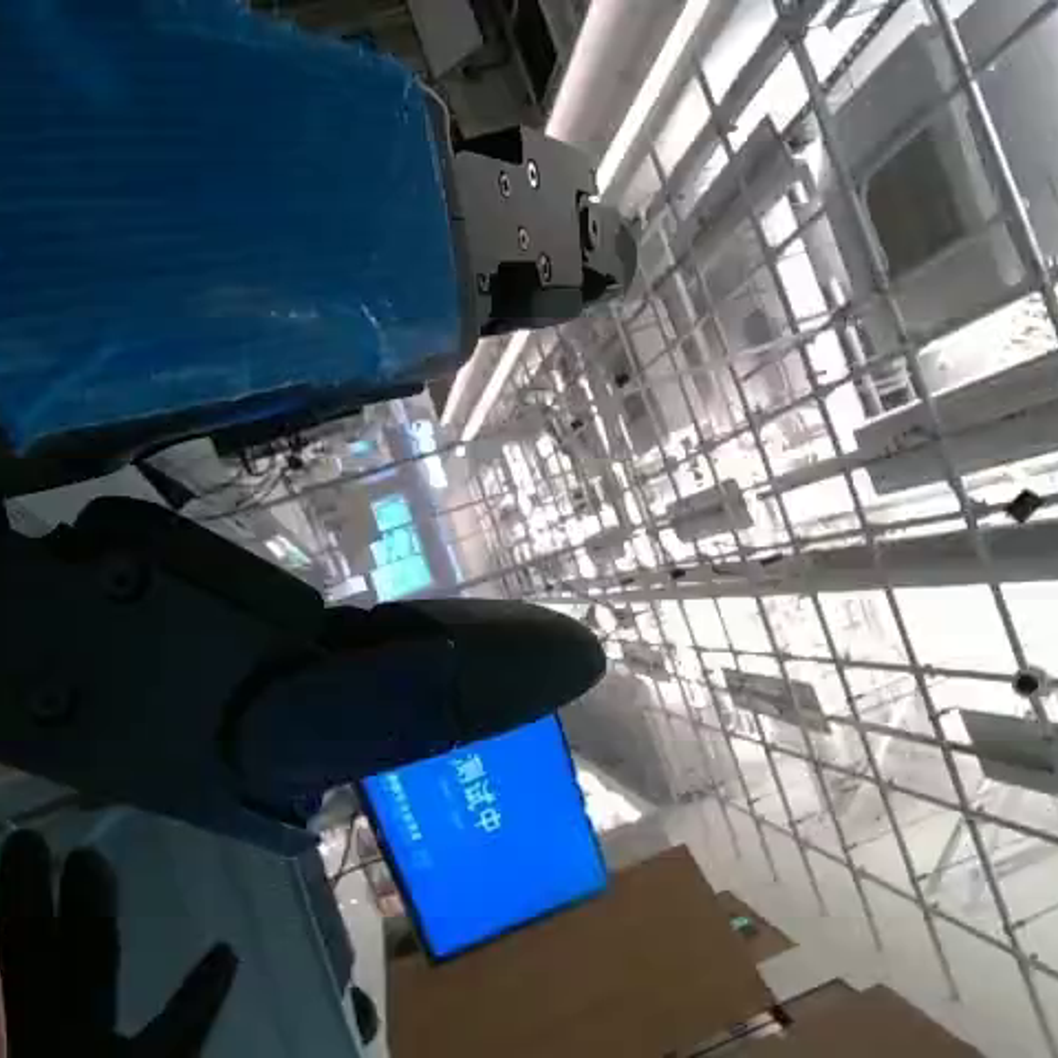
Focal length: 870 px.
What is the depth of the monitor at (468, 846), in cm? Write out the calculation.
True size ≈ 32.8 cm
Edge pixels: (394, 872), (582, 808)
Size in the image = sqrt((582 - 394)^2 + (872 - 808)^2) = 199 px
Distance = focal length * true size / size in the image = 870 * 32.8 / 199 = 143.4 cm
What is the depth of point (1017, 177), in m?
2.489
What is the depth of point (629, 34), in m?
3.796
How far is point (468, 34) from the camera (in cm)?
527.7
